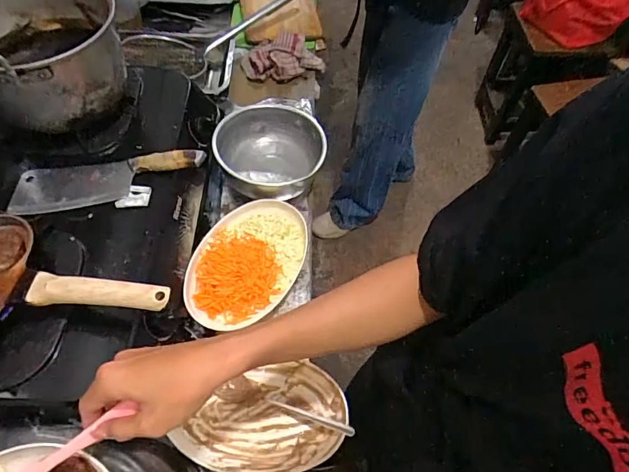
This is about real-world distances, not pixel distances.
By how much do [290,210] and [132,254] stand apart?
0.253 metres

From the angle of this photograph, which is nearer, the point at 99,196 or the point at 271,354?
the point at 271,354

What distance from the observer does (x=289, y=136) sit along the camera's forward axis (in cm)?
81.4

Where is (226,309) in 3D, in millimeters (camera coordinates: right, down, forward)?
(-129, 108, 629)

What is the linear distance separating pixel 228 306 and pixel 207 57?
0.562 metres

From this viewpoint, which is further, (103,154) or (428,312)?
(103,154)

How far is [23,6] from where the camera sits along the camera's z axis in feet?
2.100

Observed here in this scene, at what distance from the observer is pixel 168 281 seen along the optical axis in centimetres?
60.1

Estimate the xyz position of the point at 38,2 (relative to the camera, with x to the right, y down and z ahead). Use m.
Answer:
(-0.416, -0.352, 0.643)

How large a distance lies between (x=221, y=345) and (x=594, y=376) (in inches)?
10.34

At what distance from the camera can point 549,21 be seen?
4.542 feet

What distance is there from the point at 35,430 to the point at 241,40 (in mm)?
811

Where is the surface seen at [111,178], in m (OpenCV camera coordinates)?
(-0.300, -0.085, 0.630)

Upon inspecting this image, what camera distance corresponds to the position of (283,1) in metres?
0.931

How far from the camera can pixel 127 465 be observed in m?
0.430

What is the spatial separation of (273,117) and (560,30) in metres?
1.197

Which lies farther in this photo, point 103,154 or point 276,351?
point 103,154

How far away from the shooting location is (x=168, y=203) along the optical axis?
0.649 m

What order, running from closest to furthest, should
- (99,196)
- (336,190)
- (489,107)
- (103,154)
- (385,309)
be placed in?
(385,309), (99,196), (103,154), (336,190), (489,107)

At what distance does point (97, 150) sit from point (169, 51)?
1.063 feet

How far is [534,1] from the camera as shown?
1.363 m

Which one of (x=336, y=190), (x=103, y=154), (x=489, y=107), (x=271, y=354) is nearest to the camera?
(x=271, y=354)

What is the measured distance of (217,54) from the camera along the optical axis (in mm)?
915
